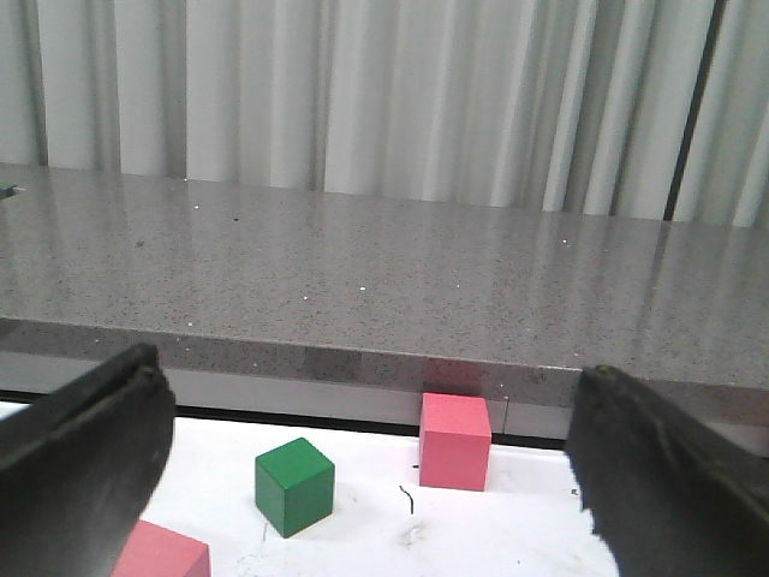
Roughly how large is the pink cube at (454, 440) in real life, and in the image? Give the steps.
Actual size ≈ 8.2 cm
Edges: (451, 487), (458, 396)
Size in pixels = √((458 − 451)² + (487 − 396)²) = 91 px
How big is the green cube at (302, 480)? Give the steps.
Actual size ≈ 7.5 cm
Edges: (257, 505), (333, 464)
Size in pixels = √((333 − 257)² + (505 − 464)²) = 86 px
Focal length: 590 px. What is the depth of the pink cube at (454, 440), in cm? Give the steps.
Distance from the camera = focal length × actual size / size in pixels = 590 × 8.2 / 91 = 53.2 cm
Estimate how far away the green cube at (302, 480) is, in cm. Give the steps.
Distance from the camera = focal length × actual size / size in pixels = 590 × 7.5 / 86 = 51.5 cm
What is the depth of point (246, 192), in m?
1.122
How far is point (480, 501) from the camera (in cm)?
52.8
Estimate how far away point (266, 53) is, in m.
1.097
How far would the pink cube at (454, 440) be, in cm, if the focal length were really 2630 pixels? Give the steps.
Distance from the camera = focal length × actual size / size in pixels = 2630 × 8.2 / 91 = 237.0 cm
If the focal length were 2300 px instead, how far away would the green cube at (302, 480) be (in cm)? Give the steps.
Distance from the camera = focal length × actual size / size in pixels = 2300 × 7.5 / 86 = 200.6 cm
